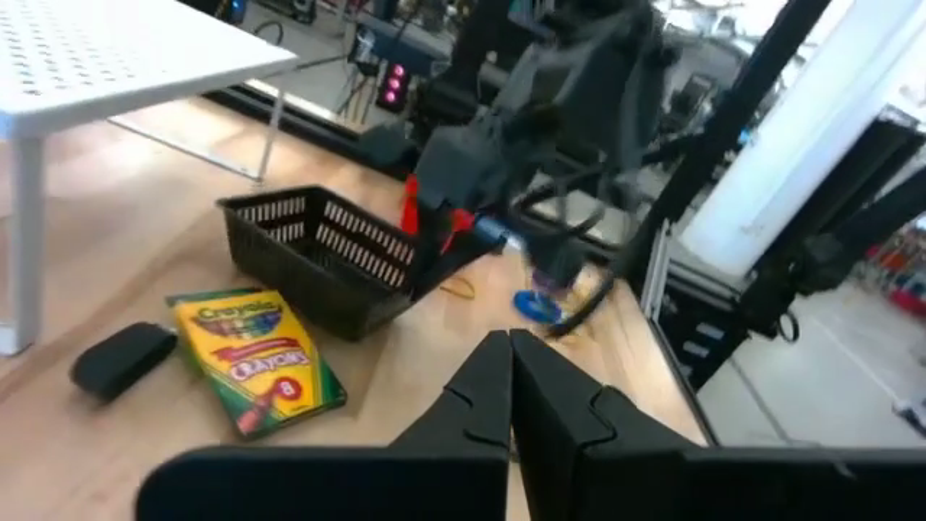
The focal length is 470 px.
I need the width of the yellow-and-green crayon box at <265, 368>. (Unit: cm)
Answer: 6.9
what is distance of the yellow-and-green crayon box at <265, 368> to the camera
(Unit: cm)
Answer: 28.3
